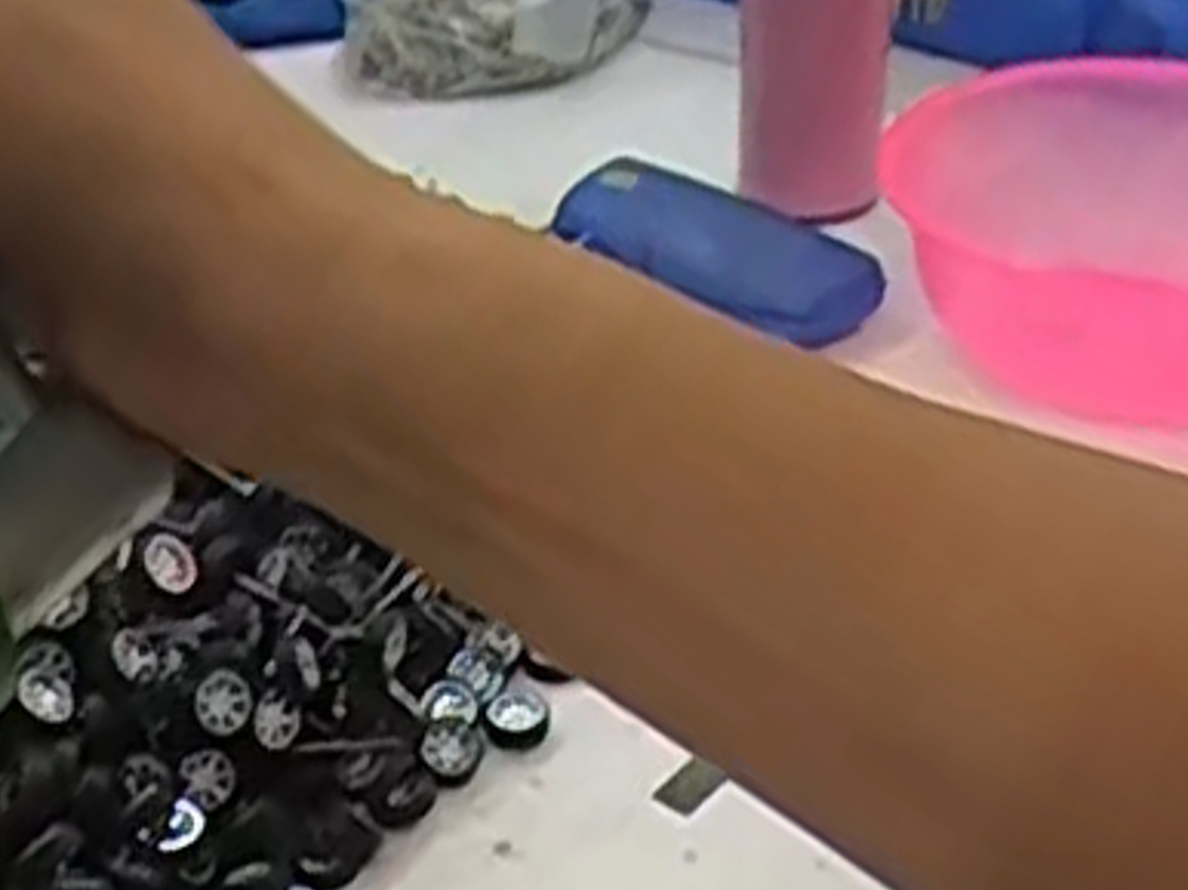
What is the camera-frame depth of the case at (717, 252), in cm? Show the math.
Opposite edges: (571, 187), (870, 317)
Actual size across the view ≈ 14.0 cm
Apparent size = √((870 - 571)² + (317 - 187)²) = 326 px
Focal length ≈ 1890 px
Depth = focal length · actual size / apparent size = 1890 · 14.0 / 326 = 81.2 cm
